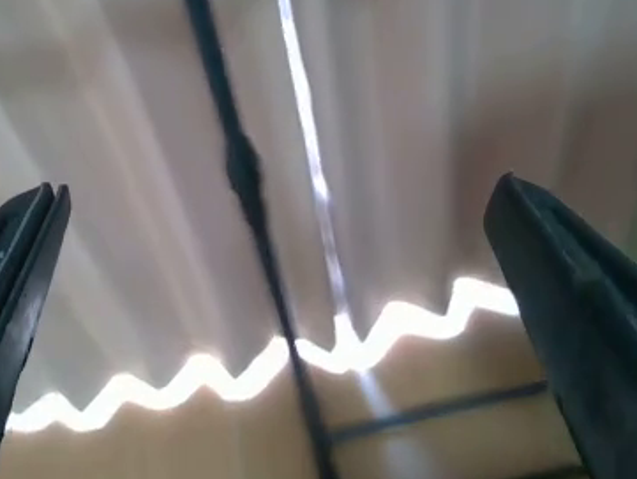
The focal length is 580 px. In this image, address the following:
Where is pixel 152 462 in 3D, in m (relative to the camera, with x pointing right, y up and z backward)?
(-0.331, -0.442, -1.115)

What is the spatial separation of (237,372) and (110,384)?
0.25 metres

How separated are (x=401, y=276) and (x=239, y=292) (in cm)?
28.5

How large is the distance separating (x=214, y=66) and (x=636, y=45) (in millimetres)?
629

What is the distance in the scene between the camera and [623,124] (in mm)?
900

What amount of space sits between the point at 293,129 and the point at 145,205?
232 millimetres

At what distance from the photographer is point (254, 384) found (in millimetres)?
1164

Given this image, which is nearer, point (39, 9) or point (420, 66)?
point (39, 9)

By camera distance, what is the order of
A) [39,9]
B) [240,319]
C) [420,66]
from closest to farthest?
[39,9] → [420,66] → [240,319]

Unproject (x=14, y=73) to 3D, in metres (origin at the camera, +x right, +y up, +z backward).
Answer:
(-0.341, 0.188, -0.597)

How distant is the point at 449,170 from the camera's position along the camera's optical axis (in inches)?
34.48

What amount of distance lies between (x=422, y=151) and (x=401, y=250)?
0.20 metres

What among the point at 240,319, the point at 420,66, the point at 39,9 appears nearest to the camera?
the point at 39,9

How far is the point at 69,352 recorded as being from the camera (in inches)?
38.33

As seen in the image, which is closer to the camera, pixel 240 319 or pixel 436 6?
pixel 436 6

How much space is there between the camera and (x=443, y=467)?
42.09 inches

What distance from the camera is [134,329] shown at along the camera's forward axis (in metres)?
0.97

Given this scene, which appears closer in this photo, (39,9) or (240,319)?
(39,9)

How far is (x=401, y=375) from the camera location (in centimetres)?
118.2

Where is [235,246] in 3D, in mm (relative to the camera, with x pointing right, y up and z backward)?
(-131, -9, -880)

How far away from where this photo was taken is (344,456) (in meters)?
1.09

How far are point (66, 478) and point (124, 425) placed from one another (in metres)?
0.15

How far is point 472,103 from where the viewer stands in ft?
2.60
